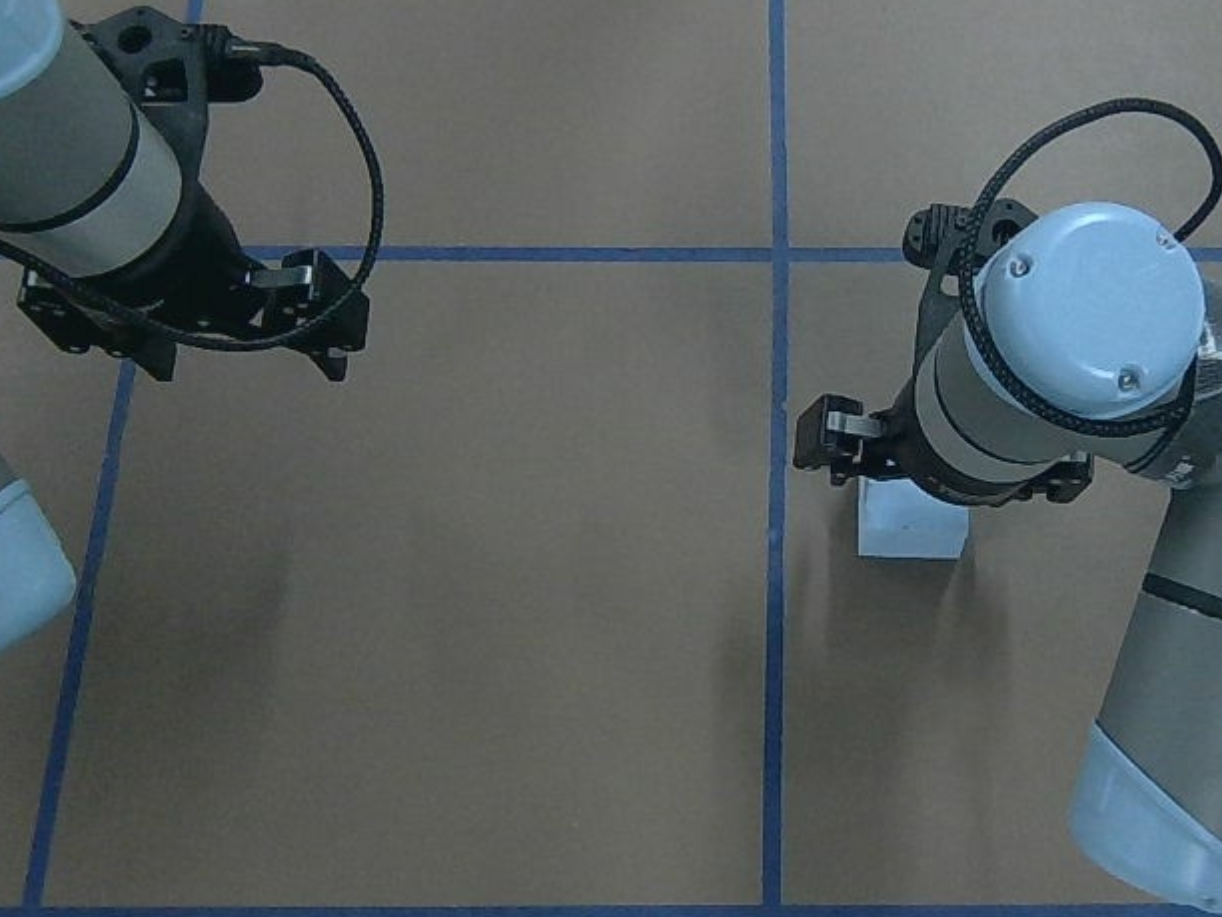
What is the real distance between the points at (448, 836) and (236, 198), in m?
0.433
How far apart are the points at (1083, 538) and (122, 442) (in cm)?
58.6
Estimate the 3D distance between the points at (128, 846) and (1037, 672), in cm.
51.3
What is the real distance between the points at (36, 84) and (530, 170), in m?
0.456
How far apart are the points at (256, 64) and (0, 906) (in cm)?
48.1
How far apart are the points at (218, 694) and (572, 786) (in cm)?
20.9
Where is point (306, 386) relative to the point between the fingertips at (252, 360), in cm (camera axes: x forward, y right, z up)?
11.9, -1.4, -1.1
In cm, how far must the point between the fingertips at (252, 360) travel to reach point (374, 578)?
15.3
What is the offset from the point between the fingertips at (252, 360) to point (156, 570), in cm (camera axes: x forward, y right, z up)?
8.2, -8.9, -12.0
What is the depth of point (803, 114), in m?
0.937
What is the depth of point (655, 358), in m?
0.873
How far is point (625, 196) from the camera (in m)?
0.913
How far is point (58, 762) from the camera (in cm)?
78.4
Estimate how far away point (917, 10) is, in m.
0.973
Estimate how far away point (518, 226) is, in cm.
90.3
